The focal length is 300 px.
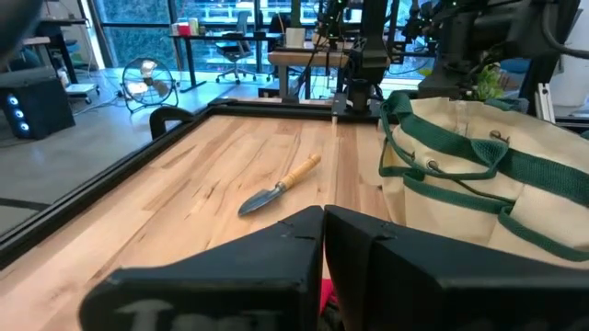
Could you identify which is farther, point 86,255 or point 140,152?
point 140,152

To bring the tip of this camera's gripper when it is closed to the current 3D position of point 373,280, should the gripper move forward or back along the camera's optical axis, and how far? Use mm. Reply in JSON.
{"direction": "back", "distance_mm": 48}

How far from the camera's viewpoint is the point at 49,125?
9.984 feet

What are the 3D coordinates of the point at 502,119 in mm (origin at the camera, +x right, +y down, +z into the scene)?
(205, -50, 295)

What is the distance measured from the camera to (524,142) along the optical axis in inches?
10.43

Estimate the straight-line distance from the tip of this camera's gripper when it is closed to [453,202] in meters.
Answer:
0.167

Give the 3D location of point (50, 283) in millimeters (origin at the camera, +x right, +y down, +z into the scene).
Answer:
(-239, 112, 286)

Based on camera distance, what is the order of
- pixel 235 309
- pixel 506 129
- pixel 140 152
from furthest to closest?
pixel 140 152 → pixel 506 129 → pixel 235 309

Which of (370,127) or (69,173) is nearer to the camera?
(370,127)

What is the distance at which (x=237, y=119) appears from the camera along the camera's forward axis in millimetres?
748

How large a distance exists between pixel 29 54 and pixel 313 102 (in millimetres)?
3950

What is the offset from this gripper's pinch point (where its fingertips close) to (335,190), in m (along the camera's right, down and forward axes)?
(0.048, 0.014, 0.335)

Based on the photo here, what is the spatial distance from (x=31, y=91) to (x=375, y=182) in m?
3.689

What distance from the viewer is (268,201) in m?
0.406

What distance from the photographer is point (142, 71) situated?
3.840m

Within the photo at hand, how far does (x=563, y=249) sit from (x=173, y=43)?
538.2cm

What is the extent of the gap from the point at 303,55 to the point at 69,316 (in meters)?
1.950

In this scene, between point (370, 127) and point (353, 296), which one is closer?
point (353, 296)

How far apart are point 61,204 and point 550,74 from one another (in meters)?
0.903

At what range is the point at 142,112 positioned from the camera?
12.307 ft

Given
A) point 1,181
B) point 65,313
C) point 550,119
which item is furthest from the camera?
point 1,181

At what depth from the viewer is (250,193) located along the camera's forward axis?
17.12 inches

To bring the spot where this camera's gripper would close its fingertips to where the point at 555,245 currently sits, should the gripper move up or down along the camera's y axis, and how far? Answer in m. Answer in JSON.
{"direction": "down", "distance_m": 0.029}

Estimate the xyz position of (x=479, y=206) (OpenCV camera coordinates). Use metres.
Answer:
(0.136, 0.028, 0.221)

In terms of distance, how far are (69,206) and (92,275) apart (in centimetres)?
13.2

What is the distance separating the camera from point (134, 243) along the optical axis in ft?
1.107

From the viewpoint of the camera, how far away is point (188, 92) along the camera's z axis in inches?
170.02
